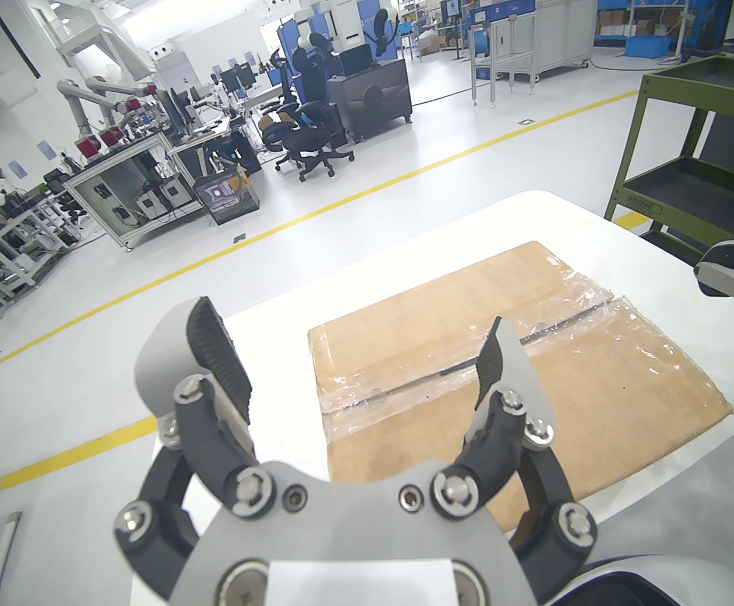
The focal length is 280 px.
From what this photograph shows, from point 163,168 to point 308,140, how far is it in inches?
71.14

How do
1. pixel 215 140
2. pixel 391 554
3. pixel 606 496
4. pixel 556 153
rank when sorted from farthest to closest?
1. pixel 215 140
2. pixel 556 153
3. pixel 606 496
4. pixel 391 554

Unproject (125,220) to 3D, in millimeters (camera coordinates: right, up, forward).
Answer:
(-2447, 893, 2782)

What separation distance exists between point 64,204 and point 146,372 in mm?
6211

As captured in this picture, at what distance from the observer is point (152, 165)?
2956 mm

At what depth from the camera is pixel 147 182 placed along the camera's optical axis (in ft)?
9.316

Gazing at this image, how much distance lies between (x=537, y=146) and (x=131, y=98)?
3802 mm

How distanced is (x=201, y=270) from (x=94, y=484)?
148.0cm

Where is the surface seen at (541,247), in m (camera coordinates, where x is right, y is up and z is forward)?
(0.224, 0.070, 0.324)

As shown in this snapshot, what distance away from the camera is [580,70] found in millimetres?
3025

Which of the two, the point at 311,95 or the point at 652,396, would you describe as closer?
the point at 652,396

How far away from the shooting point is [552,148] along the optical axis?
6.424 feet

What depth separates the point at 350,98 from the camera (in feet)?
9.744

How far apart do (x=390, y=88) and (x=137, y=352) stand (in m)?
3.482

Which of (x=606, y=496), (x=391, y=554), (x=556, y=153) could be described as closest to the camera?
(x=391, y=554)

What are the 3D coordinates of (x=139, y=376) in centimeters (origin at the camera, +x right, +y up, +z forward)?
(-7.1, -2.3, 8.6)

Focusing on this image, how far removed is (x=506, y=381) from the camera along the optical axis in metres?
0.091

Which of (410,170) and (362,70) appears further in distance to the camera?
(362,70)

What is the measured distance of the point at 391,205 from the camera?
201.5 cm

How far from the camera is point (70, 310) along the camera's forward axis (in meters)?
2.396

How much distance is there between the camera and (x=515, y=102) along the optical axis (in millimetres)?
2774

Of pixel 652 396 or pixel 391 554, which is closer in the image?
pixel 391 554

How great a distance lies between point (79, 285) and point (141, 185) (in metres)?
1.246
